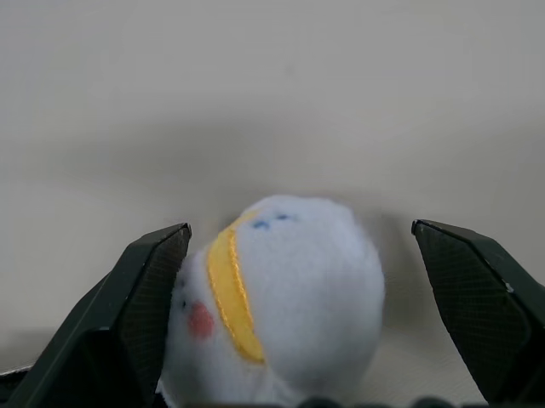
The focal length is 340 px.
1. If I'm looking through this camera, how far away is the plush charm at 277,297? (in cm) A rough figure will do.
7
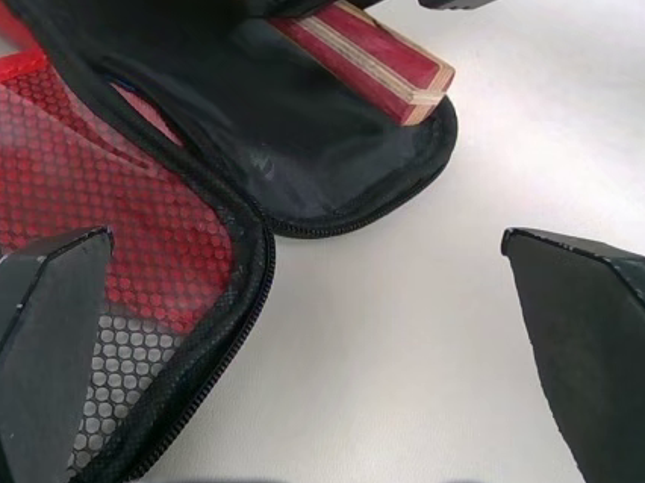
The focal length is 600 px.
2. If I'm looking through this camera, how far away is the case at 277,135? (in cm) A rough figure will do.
22
